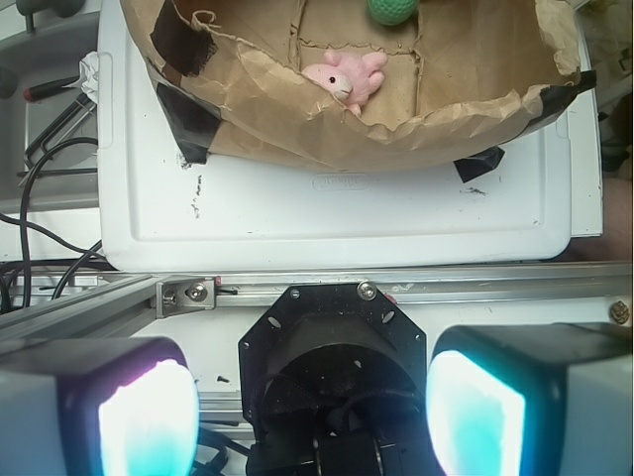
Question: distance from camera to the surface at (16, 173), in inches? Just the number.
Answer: 14.2

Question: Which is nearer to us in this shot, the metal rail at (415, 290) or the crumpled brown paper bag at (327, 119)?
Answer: crumpled brown paper bag

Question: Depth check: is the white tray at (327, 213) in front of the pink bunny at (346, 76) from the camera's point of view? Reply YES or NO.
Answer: NO.

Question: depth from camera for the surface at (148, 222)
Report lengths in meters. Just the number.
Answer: 0.283

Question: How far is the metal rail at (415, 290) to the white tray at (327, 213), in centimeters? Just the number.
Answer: 10.1

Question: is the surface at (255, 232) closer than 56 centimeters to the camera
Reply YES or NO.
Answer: YES.

